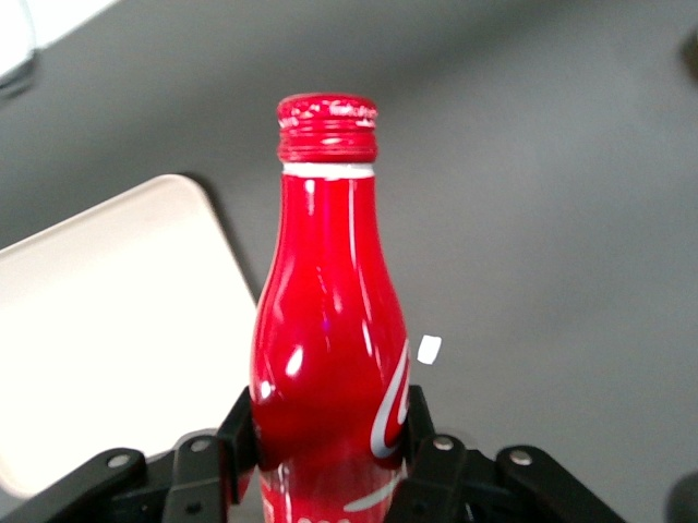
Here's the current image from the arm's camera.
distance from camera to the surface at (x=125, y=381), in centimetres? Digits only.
45.7
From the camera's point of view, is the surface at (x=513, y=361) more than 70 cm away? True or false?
False
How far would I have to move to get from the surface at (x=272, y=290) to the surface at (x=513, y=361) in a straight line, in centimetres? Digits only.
36.5
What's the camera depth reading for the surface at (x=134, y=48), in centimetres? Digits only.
40.0
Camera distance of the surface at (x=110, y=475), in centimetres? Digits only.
9.5
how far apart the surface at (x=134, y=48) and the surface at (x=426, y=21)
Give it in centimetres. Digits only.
27.8
